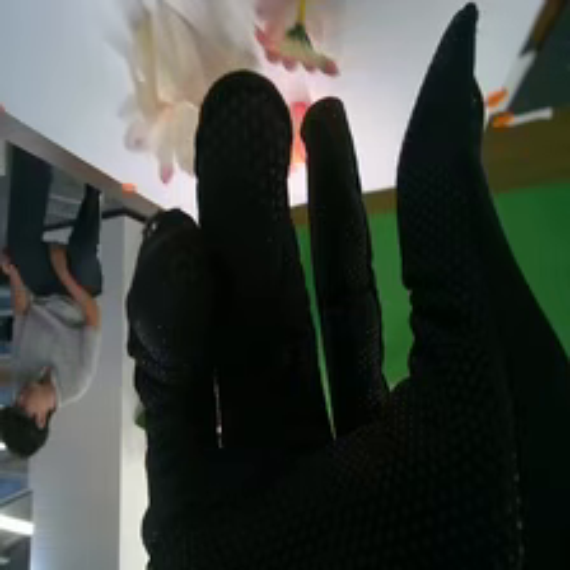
What's the depth of the ceiling light at (x=16, y=522) in this frame in m?
3.34
Please tell me the depth of the surface at (x=67, y=421) as seen from the camera. Answer in m.
2.84
What distance separates the surface at (x=82, y=510) from the camera in m?
2.73
Of the surface at (x=118, y=545) and the surface at (x=62, y=36), which has the smaller depth?
surface at (x=62, y=36)
How far is the surface at (x=187, y=159) from me, looking through this camera in m?
0.15
Tell me if the surface at (x=237, y=52) is nearer to the camera than 0.09 metres.
No
So how far away from us is the surface at (x=405, y=59) in this picture in m?
0.16
The surface at (x=405, y=59) from the ceiling light at (x=16, y=522), distance in m?
4.82
